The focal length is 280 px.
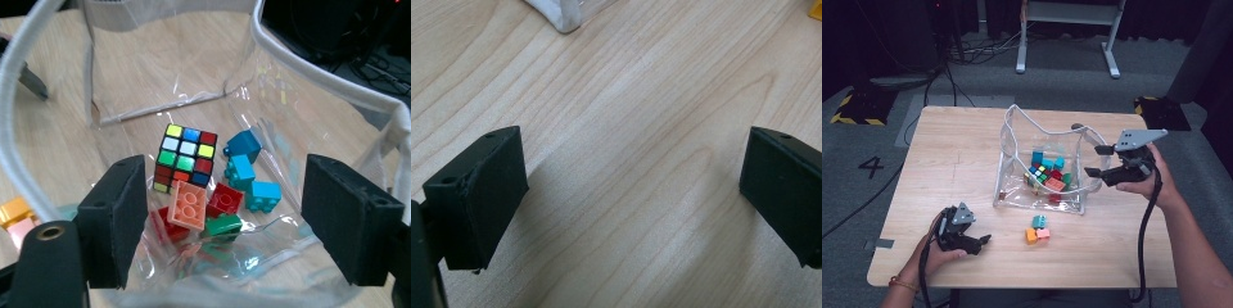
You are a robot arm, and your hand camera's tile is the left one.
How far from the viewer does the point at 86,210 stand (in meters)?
0.067

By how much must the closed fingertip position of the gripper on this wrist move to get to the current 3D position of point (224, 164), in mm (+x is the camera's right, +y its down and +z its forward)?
(16, 5, 237)

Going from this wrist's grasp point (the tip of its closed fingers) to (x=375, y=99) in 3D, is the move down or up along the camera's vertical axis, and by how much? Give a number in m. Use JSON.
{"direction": "up", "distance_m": 0.037}

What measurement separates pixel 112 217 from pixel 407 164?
135 mm

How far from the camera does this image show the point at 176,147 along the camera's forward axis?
0.283 metres

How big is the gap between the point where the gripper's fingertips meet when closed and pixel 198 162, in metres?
0.166

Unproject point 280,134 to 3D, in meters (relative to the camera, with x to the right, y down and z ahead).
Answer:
(0.107, -0.028, 0.400)

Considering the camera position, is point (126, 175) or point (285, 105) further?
point (285, 105)

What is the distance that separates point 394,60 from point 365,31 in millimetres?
357

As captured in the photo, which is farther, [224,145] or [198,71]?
[198,71]

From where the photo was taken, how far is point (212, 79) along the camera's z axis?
17.60 inches

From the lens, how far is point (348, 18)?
1.450 meters

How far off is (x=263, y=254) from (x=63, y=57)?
0.396 m

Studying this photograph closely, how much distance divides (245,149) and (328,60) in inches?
64.82

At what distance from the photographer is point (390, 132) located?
0.148 meters

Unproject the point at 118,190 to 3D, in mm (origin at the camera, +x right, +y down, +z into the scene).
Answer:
(-23, 10, 75)

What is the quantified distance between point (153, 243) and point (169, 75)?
0.264 metres

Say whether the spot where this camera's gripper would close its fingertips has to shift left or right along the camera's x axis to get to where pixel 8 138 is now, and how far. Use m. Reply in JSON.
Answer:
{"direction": "left", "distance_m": 0.097}

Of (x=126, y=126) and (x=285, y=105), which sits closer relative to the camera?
(x=126, y=126)

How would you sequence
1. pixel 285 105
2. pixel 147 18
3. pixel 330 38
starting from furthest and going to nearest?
pixel 330 38
pixel 285 105
pixel 147 18

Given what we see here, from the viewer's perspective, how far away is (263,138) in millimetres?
390

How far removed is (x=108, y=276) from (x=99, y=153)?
28.2cm

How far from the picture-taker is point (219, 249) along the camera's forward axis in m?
0.285

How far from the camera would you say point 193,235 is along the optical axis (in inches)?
11.34

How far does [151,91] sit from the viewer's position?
40.7 cm

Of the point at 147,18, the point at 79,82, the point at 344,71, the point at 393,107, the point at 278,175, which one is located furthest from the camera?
the point at 344,71

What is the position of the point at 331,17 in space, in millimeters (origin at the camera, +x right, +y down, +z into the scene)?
(672, -728, 1490)
